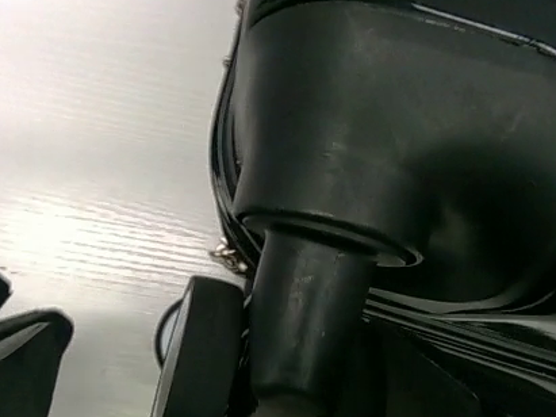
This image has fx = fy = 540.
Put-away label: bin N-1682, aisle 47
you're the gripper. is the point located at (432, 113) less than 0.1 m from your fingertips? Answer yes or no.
yes
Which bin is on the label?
Bin N-1682
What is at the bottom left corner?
It is a dark finger, probably part of the gripper.
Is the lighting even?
No, there is bright glare on the left while the right side is dark.
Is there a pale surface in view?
Yes, a pale surface with a faint grain is in view.
